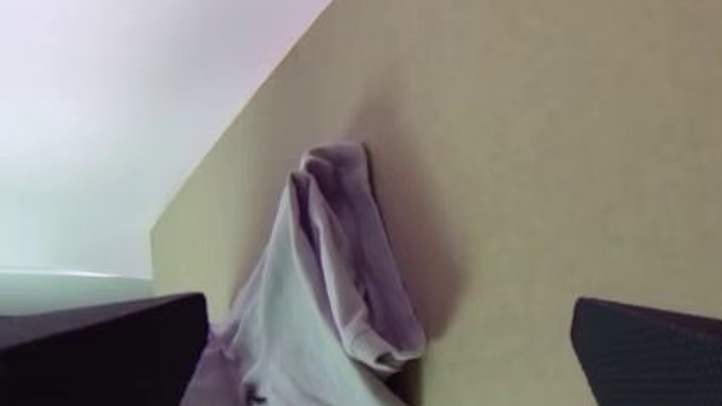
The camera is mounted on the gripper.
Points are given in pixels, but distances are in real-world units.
How far does pixel (240, 371) sit from pixel (306, 60)? Straight line: 32.3 cm.
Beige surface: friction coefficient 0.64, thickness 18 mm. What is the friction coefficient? 0.64
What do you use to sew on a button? A needle and thread
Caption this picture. A crumpled pale lavender-grey cloth lies on a beige surface between two dark gripper fingers.
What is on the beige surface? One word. Cloth
How far apart, point to point, are pixel (535, 219) and the t-shirt located at (311, 321)? Straight line: 21.0 cm.
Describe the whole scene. A folded, crumpled piece of pale lavender-grey fabric rests on a plain beige surface, casting a soft shadow. Dark gripper fingers come in from the left and right edges. A whitish area fills the upper left corner beyond the surface's edge.
Where along the depth axis is pixel (644, 60), counting from the camera? Pixel (644, 60) sits about 24.3 cm away.
